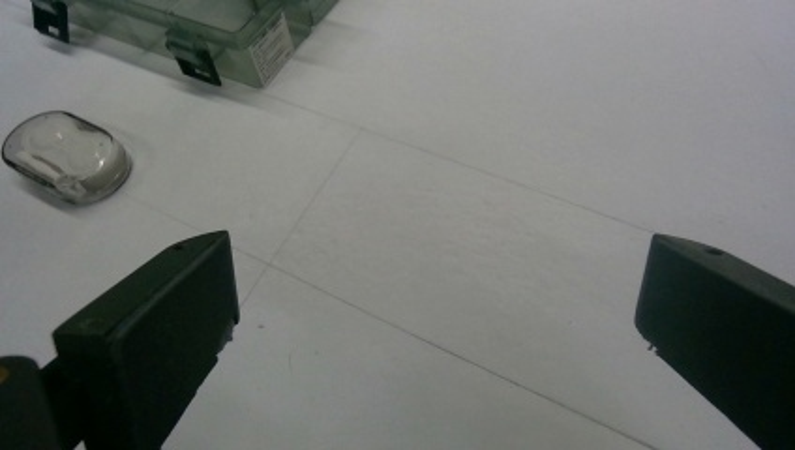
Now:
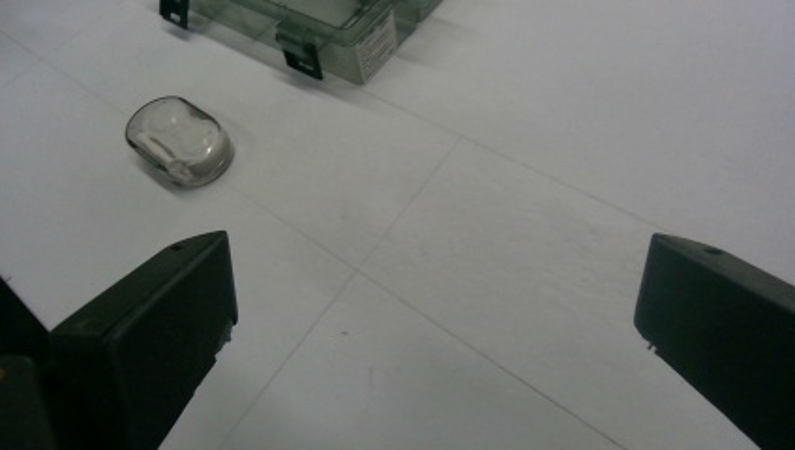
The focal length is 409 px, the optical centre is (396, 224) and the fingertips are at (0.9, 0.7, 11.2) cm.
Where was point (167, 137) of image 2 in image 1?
[53, 154]
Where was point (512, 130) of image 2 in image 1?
[412, 120]
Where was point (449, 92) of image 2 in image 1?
[348, 90]
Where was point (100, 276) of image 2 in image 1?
out of view
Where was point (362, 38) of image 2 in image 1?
[255, 41]
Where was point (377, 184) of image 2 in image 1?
[284, 181]
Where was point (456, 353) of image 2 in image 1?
[374, 330]
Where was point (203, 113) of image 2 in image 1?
[93, 126]
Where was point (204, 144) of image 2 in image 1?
[95, 157]
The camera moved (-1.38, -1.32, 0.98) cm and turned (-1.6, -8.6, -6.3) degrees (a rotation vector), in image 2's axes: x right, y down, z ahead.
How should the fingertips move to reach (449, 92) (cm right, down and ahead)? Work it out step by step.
Match in image 1: (348, 90)
Lens distortion: small
Corrected for the turn = (348, 90) rotated by (1.6, 8.6, 6.3) degrees = (425, 77)
Disparity in x = 425 − 449 = -24 px
Pixels from centre = 425 − 396 = 29 px
Depth = (focal length × move right − pixels from centre × move ahead) ÷ disparity = (409 × (-1.38) − 29 × 0.98) ÷ (-24) = (-564.42 − 28.42) ÷ (-24) = -592.84 ÷ (-24) = 24.7 cm
Right of the camera = (x − centre x) × depth ÷ focal length = (449 − 396) × 24.7 ÷ 409 = 3.2 cm
Down from the camera = (y − centre y) × depth ÷ focal length = (92 − 224) × 24.7 ÷ 409 = -8.0 cm
Offset = (right, down, depth) − fingertips = (3.2, -8.0, 24.7) − (0.9, 0.7, 11.2) = (2.3, -8.7, 13.5) cm
Between the fingers? no
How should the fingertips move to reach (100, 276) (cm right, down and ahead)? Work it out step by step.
Match in image 1: out of view, so can't triangulate
Depth by eye ≈ 20.7 cm
Right of the camera ≈ -15.2 cm
Down from the camera ≈ 2.7 cm
Offset = (right, down, depth) − fingertips = (-15.2, 2.7, 20.7) − (0.9, 0.7, 11.2) = (-16.1, 2.0, 9.5) cm
Between the fingers? no
